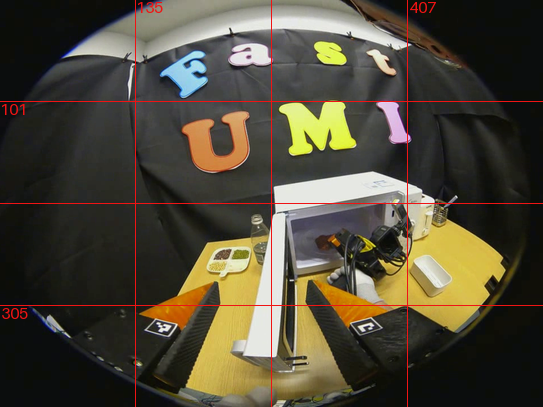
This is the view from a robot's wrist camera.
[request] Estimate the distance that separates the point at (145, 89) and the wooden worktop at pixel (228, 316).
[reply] 115.2 cm
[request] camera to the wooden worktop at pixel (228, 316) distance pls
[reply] 35.4 cm
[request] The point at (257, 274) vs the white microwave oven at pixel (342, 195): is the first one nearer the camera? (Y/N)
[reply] N
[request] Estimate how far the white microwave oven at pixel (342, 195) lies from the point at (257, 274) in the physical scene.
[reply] 35.8 cm
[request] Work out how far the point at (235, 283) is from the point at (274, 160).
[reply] 57.6 cm
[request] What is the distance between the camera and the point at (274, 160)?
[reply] 77.1 cm
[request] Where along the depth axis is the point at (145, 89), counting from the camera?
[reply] 57.4 cm
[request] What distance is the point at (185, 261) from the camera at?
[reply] 79.1 cm
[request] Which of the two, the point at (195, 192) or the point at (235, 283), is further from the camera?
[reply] The point at (195, 192)
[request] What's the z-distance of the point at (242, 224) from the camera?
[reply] 79.7 cm
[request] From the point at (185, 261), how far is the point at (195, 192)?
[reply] 40.4 cm
